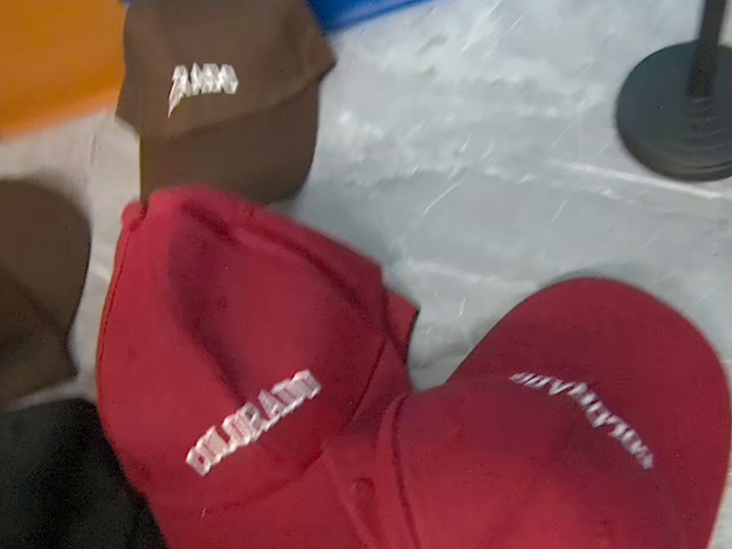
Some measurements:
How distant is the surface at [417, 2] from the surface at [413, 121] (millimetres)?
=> 146
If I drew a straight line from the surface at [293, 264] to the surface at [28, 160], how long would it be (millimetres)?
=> 402
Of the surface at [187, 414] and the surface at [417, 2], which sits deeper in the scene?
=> surface at [417, 2]
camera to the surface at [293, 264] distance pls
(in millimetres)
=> 358
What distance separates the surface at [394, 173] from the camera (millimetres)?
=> 478
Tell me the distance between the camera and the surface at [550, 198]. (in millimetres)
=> 416
